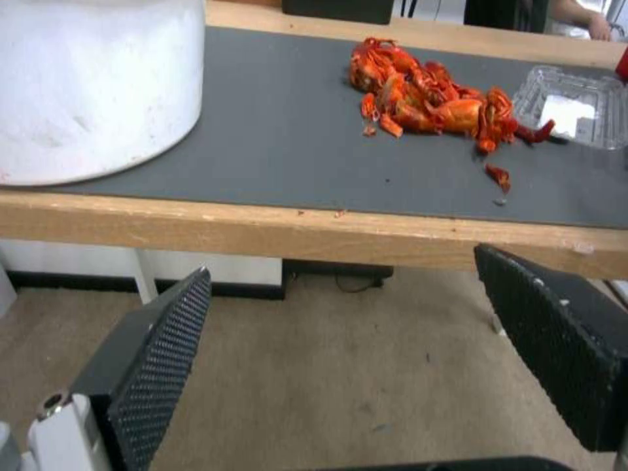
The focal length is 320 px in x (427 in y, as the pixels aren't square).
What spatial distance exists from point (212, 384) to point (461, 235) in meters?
0.86

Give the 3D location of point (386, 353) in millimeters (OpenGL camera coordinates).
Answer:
(247, -267, -1044)

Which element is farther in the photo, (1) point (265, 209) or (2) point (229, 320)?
(2) point (229, 320)

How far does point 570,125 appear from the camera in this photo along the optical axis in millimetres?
340

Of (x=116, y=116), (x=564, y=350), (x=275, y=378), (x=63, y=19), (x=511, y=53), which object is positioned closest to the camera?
(x=564, y=350)

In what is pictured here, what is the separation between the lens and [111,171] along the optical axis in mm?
213

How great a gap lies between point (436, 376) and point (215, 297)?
30.13 inches

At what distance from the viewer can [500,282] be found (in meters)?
0.10

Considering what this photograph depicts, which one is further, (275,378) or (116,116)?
(275,378)

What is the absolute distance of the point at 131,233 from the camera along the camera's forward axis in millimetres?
204

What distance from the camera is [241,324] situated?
1070 mm

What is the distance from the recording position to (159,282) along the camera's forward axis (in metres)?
1.13

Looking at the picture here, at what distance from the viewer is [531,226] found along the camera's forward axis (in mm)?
224

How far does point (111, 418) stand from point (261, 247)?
149 mm

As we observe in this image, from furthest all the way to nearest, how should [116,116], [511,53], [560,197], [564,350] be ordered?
[511,53] > [560,197] > [116,116] > [564,350]

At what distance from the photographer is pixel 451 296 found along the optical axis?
4.095 feet

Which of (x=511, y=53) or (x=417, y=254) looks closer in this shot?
(x=417, y=254)

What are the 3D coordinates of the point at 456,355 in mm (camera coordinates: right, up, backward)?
(489, -278, -1063)

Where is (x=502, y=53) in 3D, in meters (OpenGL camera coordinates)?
(0.351, 0.263, -0.575)

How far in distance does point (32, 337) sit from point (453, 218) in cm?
125.3

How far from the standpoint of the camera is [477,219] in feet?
0.73

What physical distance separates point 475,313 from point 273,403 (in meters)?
0.80

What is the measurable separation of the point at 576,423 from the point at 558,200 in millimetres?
227
